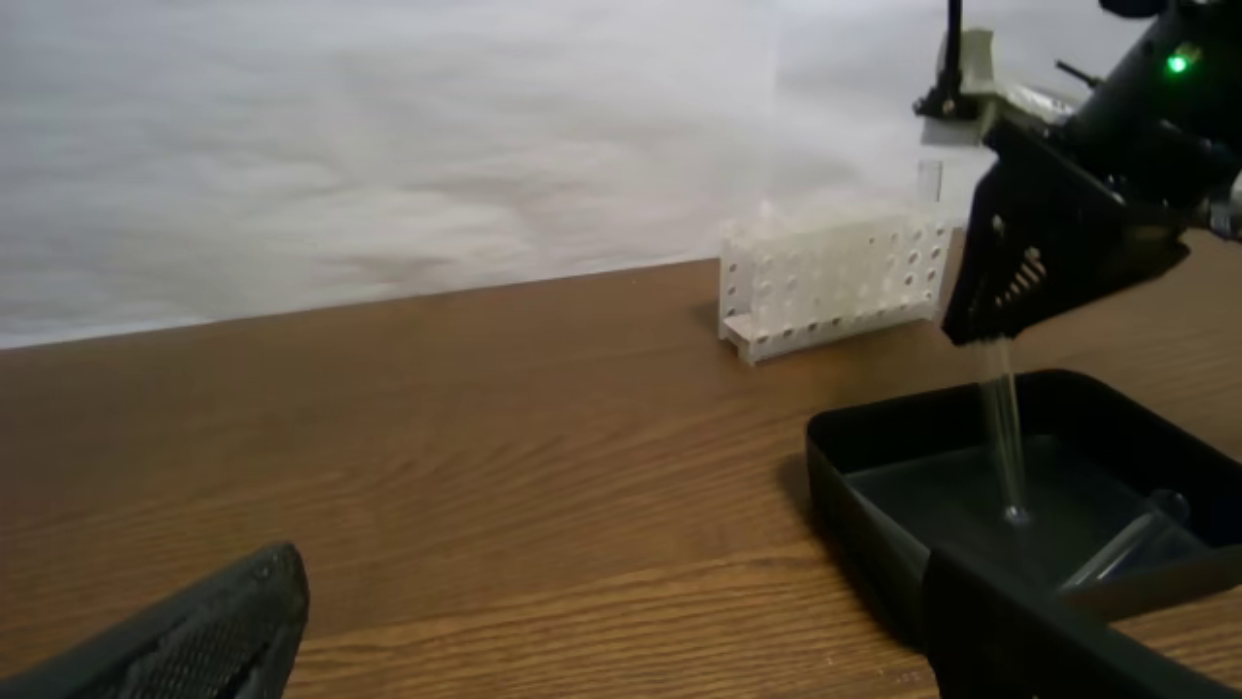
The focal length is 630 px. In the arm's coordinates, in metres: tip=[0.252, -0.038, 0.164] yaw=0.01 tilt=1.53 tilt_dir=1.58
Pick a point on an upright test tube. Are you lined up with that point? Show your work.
Upright test tube: pixel (1004, 437)
Where the gripper would land if it went straight down: below the picture
Gap right in the picture ≈ 0.205 m
Gap up in the picture ≈ 0.237 m
Picture right, in the arm's axes = (cos(yaw), sin(yaw)) = (cos(0.01), sin(0.01)) = (1.000, 0.010)
Picture up, in the arm's axes = (-sin(yaw), cos(yaw)) = (-0.010, 1.000)
Move = gap right × picture right + gap up × picture up = 0.205 × (1.000, 0.010) + 0.237 × (-0.010, 1.000) = (0.203, 0.239) m
New position = tip + move = (0.252, -0.038) + (0.203, 0.239) = (0.455, 0.201) m
Length of the move = √(0.203² + 0.239²) = 0.314 m
Lined up (within 0.02 m)? 0.314 ≥ 0.02, so no
